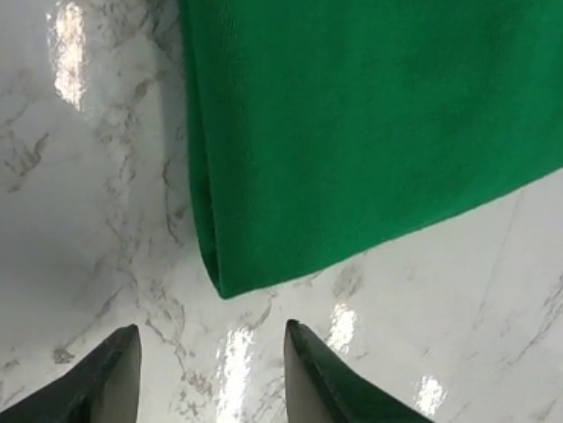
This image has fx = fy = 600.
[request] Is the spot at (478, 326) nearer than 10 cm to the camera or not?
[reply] No
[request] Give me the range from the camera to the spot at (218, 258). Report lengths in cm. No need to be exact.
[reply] 15 cm
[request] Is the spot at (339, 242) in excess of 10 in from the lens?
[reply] No
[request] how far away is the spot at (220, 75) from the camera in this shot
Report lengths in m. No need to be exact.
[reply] 0.13 m
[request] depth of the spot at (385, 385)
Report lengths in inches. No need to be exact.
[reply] 9 in
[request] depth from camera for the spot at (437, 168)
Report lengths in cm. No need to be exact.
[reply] 17 cm
